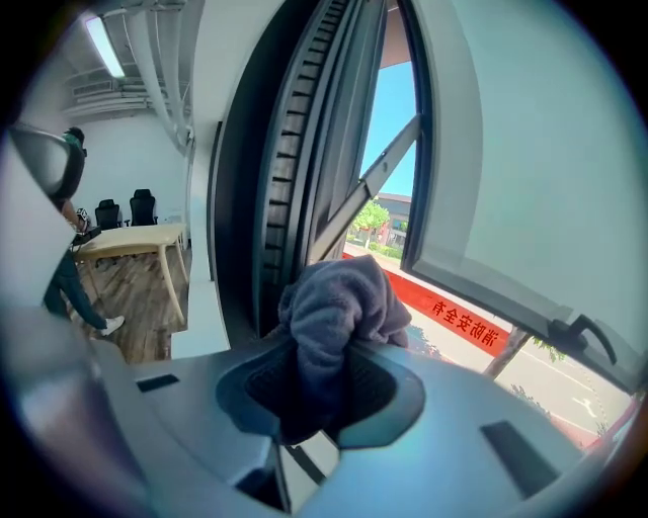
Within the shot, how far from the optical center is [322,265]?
0.326 feet

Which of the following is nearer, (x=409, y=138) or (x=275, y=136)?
(x=275, y=136)

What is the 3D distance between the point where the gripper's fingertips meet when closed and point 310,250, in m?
0.063

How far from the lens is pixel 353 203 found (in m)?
0.152

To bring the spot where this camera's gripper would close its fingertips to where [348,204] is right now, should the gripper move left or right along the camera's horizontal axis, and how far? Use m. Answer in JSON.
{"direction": "right", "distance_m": 0.031}

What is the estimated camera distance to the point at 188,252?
2135 mm

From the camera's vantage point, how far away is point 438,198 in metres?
0.243

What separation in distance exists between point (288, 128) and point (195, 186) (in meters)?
2.370

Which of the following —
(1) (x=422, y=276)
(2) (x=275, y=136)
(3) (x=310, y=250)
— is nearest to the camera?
(2) (x=275, y=136)

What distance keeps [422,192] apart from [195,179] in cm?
240.3

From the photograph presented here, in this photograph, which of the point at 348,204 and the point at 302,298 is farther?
the point at 348,204

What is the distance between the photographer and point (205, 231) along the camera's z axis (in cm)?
183.1

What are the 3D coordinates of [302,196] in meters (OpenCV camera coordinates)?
(-0.016, -0.041, 0.097)

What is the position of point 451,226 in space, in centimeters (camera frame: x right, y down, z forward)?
(24.3, -6.3, 24.4)

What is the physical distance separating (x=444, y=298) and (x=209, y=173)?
202.55 inches

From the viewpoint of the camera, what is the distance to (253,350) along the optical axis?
0.065m

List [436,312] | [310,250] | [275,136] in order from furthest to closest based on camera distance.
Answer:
[436,312]
[310,250]
[275,136]

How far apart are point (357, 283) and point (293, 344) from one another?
5.2cm

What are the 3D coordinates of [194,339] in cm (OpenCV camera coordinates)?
(-144.4, 89.4, 126.3)

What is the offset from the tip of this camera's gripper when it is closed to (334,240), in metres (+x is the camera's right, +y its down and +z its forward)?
(0.016, -0.072, 0.050)

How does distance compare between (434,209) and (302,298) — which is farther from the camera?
(434,209)

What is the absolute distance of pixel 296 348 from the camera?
0.266 feet

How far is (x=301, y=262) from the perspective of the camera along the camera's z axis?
0.391ft

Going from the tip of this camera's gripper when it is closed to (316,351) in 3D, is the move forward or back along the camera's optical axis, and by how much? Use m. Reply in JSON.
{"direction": "back", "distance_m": 0.030}

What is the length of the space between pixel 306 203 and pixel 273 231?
0.029 metres

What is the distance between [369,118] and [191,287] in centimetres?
251.3

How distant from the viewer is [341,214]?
0.148 meters
